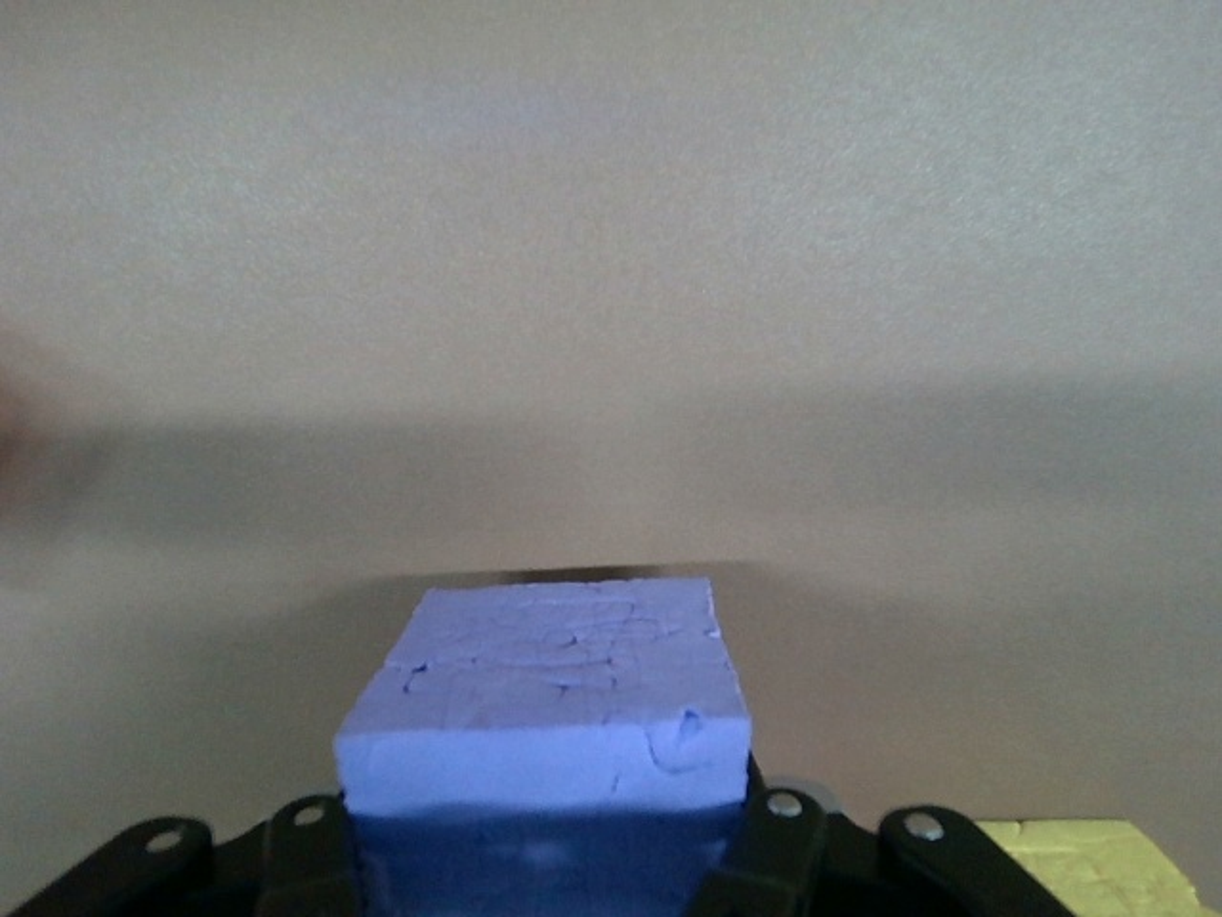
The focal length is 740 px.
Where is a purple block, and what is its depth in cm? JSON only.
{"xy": [545, 746], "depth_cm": 11.1}
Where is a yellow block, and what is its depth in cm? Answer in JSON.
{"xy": [1104, 870], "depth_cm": 18.5}
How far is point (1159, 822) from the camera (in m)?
0.203
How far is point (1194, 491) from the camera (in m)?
0.185
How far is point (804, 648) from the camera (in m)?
0.194
